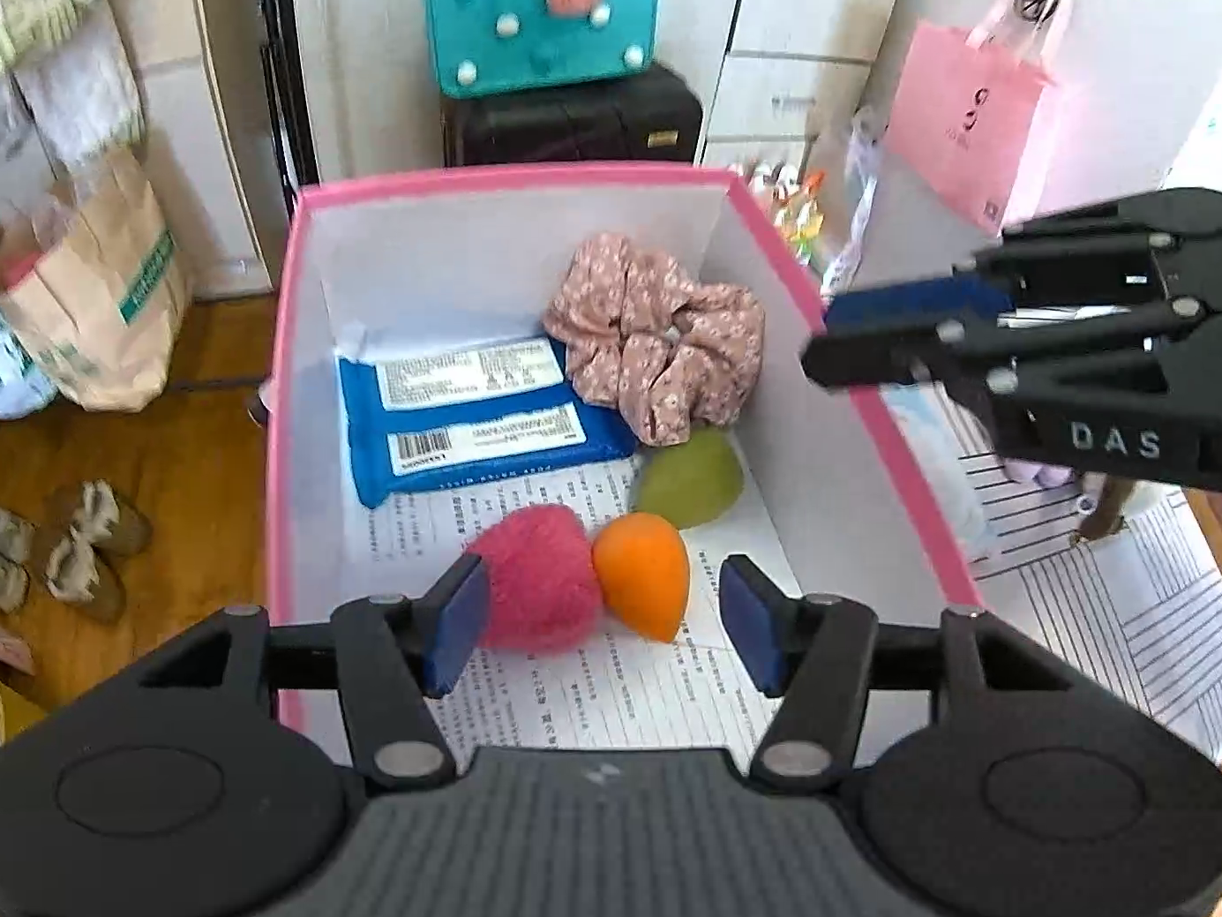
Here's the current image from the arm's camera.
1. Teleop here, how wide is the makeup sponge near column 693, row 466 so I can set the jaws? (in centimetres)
3.9
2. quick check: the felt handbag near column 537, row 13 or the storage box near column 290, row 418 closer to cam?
storage box
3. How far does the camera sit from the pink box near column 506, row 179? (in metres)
0.275
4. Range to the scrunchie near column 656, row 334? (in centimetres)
30.1
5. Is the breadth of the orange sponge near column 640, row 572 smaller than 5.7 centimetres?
yes
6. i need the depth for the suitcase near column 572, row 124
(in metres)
0.800
